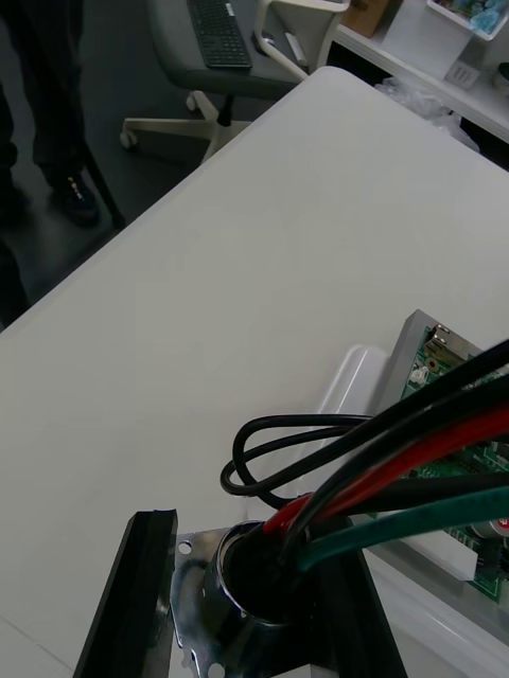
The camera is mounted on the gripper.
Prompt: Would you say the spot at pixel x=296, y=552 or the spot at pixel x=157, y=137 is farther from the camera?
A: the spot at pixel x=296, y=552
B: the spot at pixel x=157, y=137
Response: B

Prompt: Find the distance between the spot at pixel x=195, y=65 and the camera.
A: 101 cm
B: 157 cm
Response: A

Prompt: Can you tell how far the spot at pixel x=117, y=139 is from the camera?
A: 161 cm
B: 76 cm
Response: A

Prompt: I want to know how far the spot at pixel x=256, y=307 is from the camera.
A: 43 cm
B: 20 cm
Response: A

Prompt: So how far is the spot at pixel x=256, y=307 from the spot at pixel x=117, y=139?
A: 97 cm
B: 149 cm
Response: B

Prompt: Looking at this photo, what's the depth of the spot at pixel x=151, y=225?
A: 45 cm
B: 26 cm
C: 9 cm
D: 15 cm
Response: A

